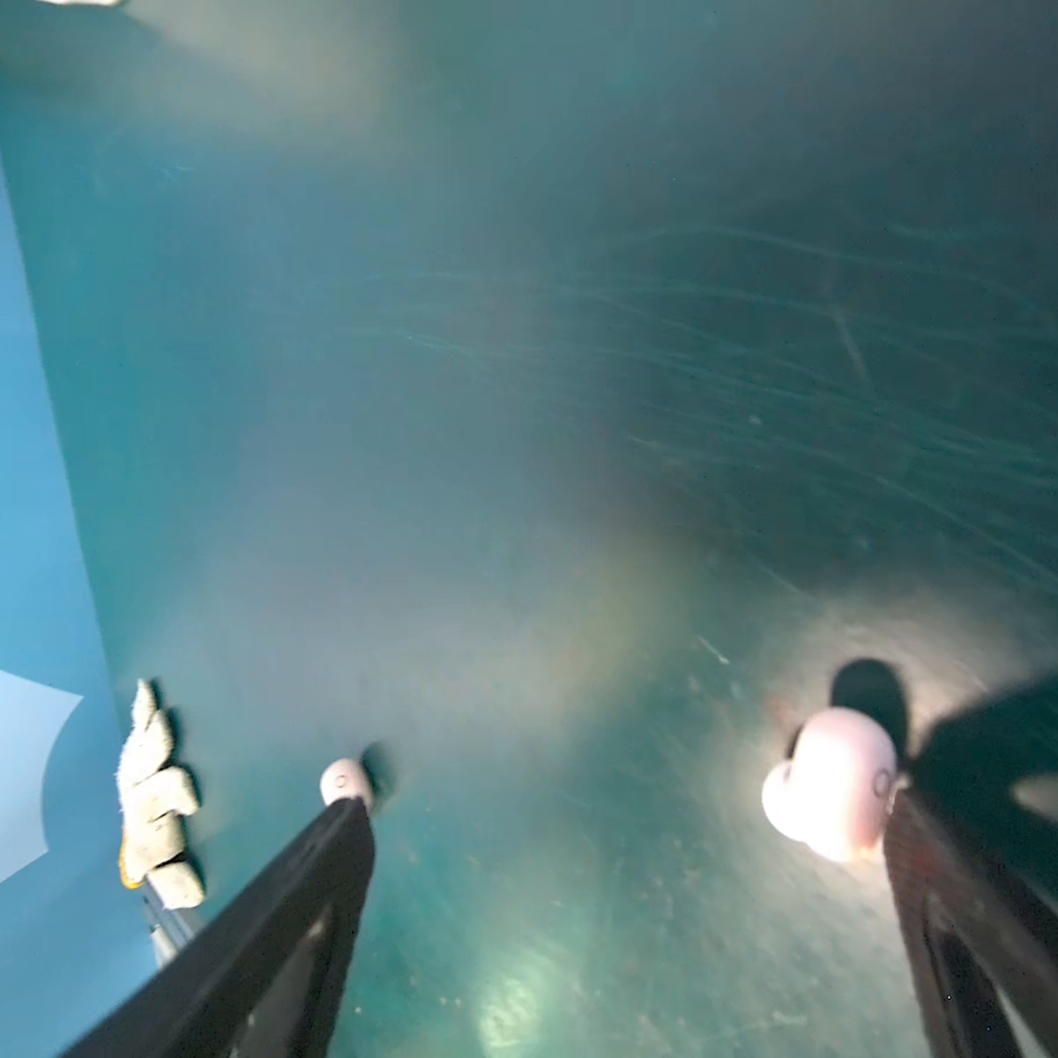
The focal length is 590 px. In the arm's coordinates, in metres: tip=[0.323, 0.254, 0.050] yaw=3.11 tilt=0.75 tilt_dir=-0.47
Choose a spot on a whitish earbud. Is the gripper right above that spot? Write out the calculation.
Whitish earbud: at (831, 784)
Spot straight below the gripper: (719, 719)
Offset right in the picture ≈ 0.026 m
Offset up in the picture ≈ 0.005 m, ignoring height (the point only appears below the landing spot because of the viewpoint)
Picture right, in the arm's axes = (cos(yaw), sin(yaw)) = (cos(3.11), sin(3.11)) = (-1.000, 0.032)
Picture up, in the arm's axes = (-sin(yaw), cos(yaw)) = (-0.032, -1.000)
Move = offset right × picture right + offset up × picture up = 0.026 × (-1.000, 0.032) + 0.005 × (-0.032, -1.000) = (-0.026, -0.004) m
Goal = tip + move = (0.323, 0.254) + (-0.026, -0.004) = (0.297, 0.250) m
Distance to move = √((-0.026)² + (-0.004)²) = 0.026 m
Lined up (within 0.02 m)? 0.026 ≥ 0.02, so no
